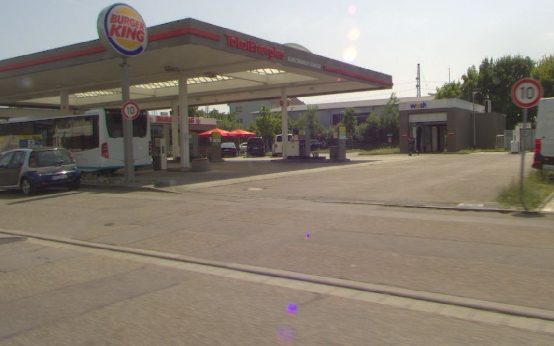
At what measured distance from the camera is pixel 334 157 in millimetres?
29916

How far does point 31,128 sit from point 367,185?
19640 millimetres

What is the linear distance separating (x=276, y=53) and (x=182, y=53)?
4209mm

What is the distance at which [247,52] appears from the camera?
2017 centimetres

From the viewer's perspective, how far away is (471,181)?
15.0 meters

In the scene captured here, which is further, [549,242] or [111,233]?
[111,233]

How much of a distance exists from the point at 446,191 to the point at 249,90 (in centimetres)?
2322

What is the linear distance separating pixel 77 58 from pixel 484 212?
19193 mm

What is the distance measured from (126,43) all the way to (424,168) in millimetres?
13434

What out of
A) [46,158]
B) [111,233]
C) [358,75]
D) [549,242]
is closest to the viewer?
[549,242]

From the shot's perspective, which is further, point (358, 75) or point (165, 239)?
point (358, 75)

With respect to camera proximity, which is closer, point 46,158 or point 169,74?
point 46,158

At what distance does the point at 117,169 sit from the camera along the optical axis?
25.5 m

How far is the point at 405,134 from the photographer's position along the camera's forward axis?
42.3 m

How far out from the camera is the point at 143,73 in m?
26.0

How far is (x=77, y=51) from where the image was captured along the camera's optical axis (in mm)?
21890

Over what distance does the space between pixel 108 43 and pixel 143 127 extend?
6754mm

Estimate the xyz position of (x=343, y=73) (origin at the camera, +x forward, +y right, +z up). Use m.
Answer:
(26.86, 3.87, 5.49)

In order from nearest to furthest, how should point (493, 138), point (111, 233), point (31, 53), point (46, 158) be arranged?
1. point (111, 233)
2. point (46, 158)
3. point (31, 53)
4. point (493, 138)

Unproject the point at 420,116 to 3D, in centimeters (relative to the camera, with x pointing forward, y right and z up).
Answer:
(4156, 1298, 493)

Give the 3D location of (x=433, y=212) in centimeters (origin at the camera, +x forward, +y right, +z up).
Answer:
(942, 319, -77)

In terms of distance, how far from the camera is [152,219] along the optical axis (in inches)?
396

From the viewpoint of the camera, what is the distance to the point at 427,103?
1605 inches
